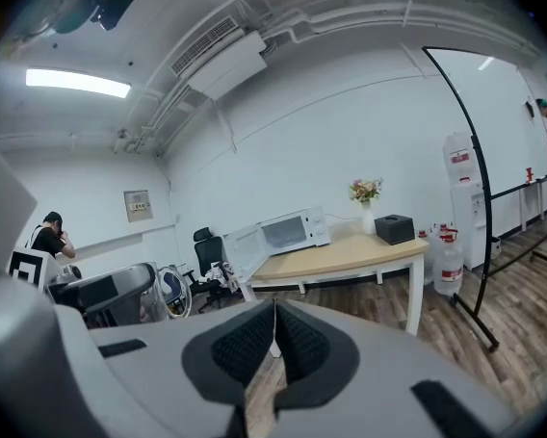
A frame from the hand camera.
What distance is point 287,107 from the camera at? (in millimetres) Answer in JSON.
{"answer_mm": 1585}
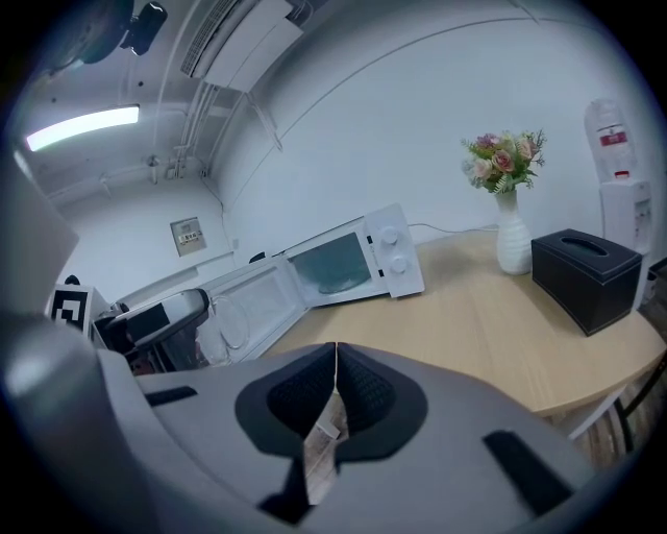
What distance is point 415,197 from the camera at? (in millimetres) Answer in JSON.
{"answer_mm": 942}
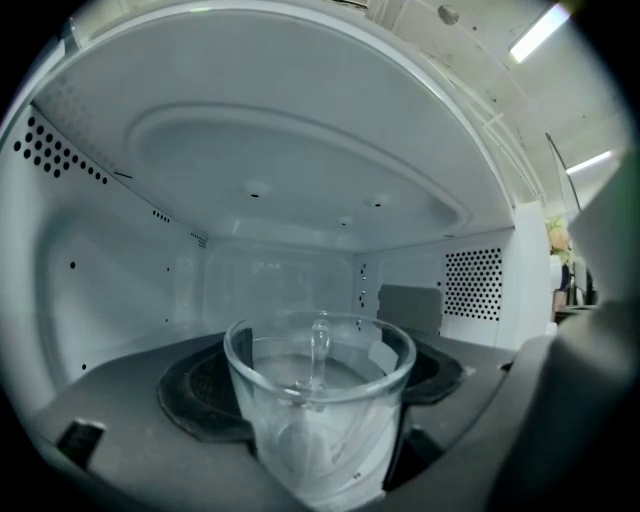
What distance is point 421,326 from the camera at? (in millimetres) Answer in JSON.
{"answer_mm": 154}
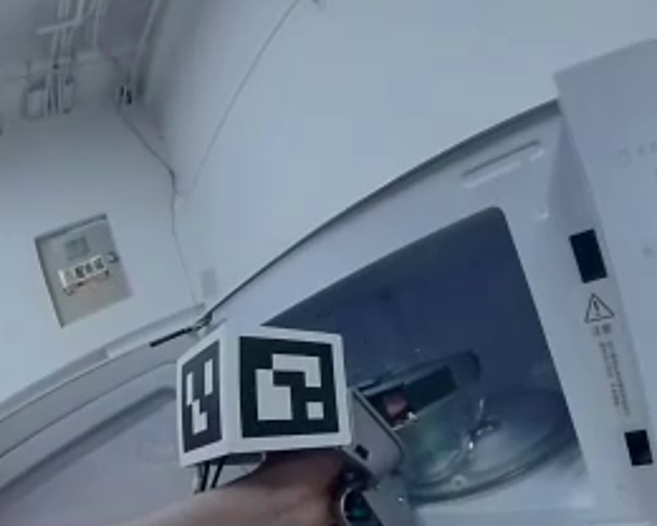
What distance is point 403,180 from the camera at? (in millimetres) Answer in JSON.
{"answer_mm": 207}
